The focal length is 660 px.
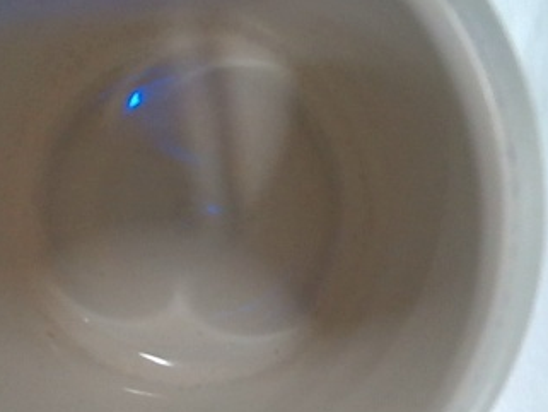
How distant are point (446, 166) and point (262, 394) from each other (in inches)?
2.59

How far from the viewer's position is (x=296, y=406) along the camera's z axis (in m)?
0.128

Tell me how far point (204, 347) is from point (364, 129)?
0.208 feet

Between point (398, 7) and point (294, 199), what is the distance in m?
0.052

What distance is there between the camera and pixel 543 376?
0.264 metres

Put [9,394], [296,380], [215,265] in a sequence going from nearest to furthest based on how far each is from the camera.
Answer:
[9,394], [296,380], [215,265]

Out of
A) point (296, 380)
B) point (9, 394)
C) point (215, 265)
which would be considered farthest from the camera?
point (215, 265)

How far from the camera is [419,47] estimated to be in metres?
0.160

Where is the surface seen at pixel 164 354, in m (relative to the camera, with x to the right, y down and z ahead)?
(-0.026, 0.035, 0.153)

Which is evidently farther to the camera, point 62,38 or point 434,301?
point 434,301

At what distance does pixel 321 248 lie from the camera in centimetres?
15.9

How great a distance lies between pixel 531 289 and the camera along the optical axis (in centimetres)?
25.6

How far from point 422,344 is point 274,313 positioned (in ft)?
0.122

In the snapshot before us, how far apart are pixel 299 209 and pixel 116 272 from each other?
46mm

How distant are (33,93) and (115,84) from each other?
0.88 inches

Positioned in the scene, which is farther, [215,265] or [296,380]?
[215,265]

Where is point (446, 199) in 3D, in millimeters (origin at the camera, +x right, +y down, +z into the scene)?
(39, -1, 154)

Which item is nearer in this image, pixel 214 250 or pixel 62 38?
pixel 62 38

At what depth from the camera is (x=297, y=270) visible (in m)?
0.160

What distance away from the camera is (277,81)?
157mm

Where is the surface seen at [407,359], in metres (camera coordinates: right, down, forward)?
(0.031, 0.036, 0.152)

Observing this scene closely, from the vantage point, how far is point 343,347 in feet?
0.476

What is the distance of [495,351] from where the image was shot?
0.770 feet
